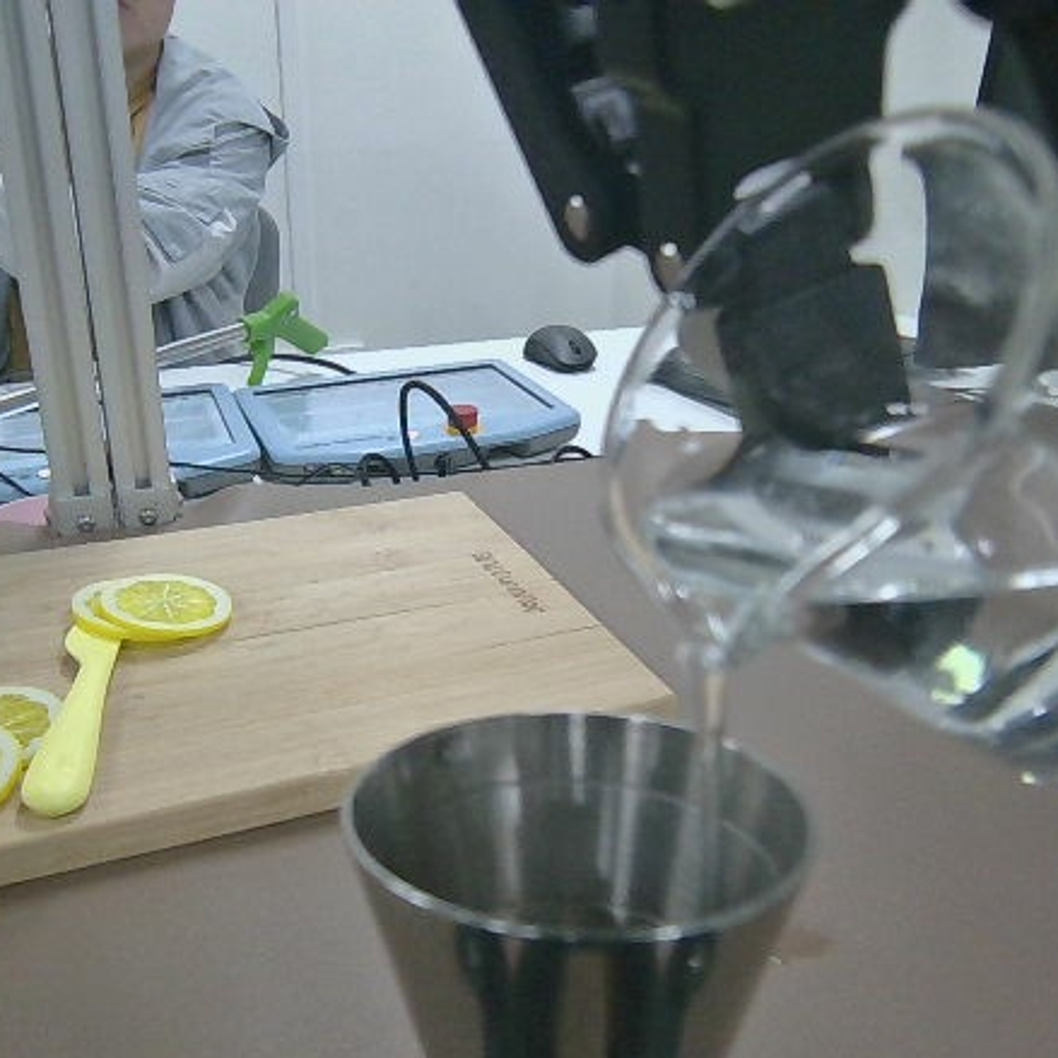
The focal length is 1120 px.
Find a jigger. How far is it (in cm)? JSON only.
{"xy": [582, 880], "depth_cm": 13.7}
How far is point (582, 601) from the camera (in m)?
0.56
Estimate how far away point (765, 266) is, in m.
0.13
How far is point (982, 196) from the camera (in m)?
0.12
